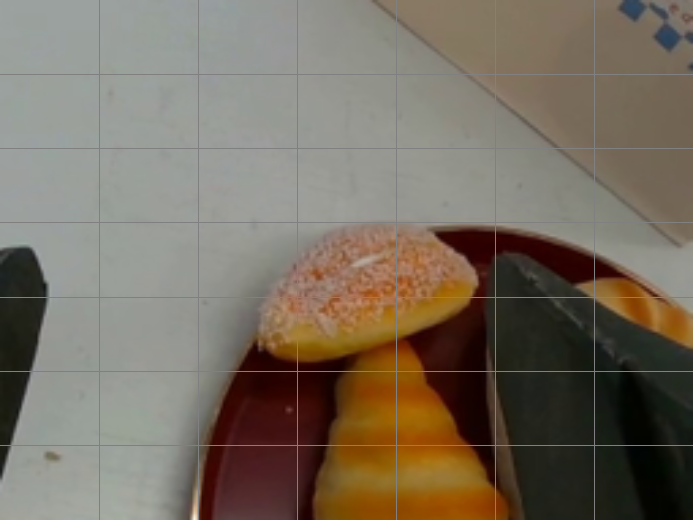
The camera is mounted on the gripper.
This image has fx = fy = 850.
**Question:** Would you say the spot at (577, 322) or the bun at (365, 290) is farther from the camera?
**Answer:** The bun at (365, 290)

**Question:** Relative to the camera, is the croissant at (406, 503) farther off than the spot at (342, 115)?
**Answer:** Nope

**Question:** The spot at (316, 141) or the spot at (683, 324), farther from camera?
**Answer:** The spot at (316, 141)

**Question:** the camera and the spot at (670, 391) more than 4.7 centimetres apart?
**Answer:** Yep

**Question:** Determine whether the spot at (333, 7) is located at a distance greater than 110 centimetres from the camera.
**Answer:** Nope

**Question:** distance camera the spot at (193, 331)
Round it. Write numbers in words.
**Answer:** Forty-two centimetres

